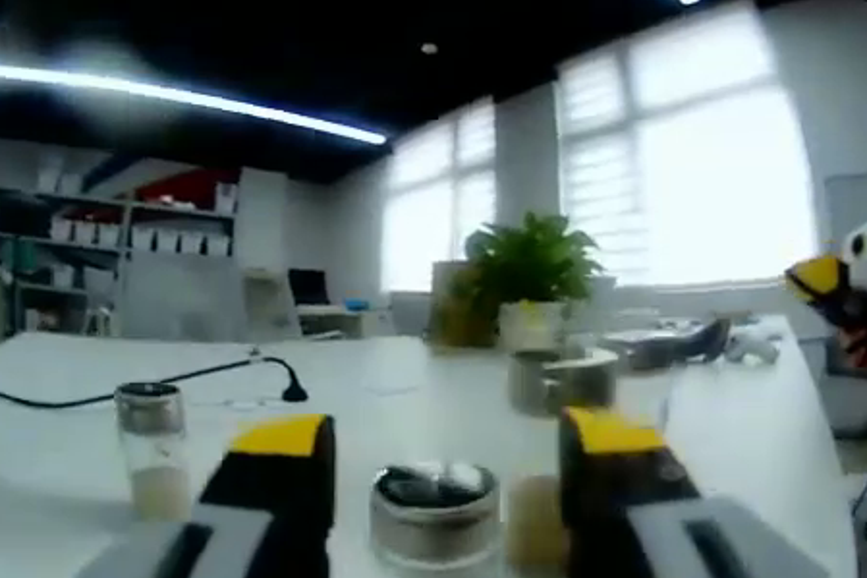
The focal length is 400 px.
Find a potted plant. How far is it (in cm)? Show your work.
Position in the image: (535, 267)
Edge pixels: (472, 301), (598, 263)
Span in the image = sqrt((598 - 472)^2 + (301 - 263)^2) = 132 px
Actual span: about 36.1 cm
Depth = focal length * actual span / span in the image = 400 * 36.1 / 132 = 109.4 cm
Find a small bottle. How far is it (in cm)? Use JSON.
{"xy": [149, 406], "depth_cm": 16.4}
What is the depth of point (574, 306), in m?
1.042
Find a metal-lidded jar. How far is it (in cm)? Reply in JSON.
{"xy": [435, 513], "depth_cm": 10.3}
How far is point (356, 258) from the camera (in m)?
5.088
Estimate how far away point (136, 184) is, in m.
3.911
